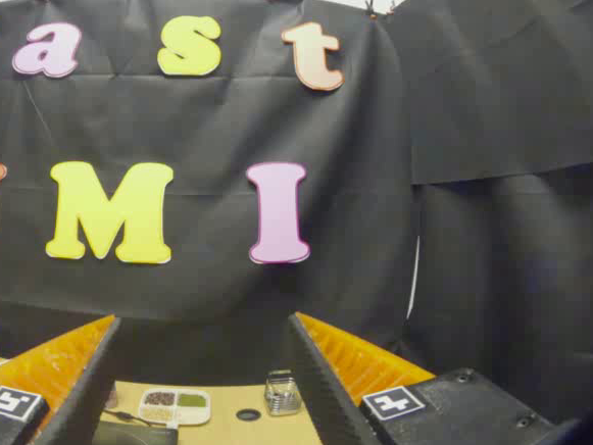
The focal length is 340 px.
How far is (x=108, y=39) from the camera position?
0.739 meters

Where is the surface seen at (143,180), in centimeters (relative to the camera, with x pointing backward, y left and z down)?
(-77.6, 39.2, -12.3)

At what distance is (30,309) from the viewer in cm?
66.6

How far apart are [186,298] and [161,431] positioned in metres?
0.411

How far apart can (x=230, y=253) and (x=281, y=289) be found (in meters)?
0.183

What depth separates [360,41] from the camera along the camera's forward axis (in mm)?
946

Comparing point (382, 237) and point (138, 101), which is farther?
point (382, 237)

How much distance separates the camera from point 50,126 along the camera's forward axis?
27.00 inches

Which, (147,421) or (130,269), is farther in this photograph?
(130,269)

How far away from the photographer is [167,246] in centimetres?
79.7

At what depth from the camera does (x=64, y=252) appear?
0.707 m

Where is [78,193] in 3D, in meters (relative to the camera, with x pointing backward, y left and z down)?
(-0.719, 0.565, -0.080)

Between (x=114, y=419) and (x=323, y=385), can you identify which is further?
(x=114, y=419)

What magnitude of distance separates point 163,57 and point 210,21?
21.9 cm

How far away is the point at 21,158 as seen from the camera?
65.3 cm

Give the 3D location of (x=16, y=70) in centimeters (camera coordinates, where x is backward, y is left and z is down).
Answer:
(-62.4, 81.9, -53.0)

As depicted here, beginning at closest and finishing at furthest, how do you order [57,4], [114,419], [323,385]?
1. [323,385]
2. [114,419]
3. [57,4]

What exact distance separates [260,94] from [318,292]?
649 mm

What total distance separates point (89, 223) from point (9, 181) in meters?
0.288

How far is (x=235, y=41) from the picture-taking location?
0.860 m

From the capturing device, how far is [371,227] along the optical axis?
0.939 m

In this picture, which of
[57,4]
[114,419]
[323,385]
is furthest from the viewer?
[57,4]

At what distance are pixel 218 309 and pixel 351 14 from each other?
3.905 feet
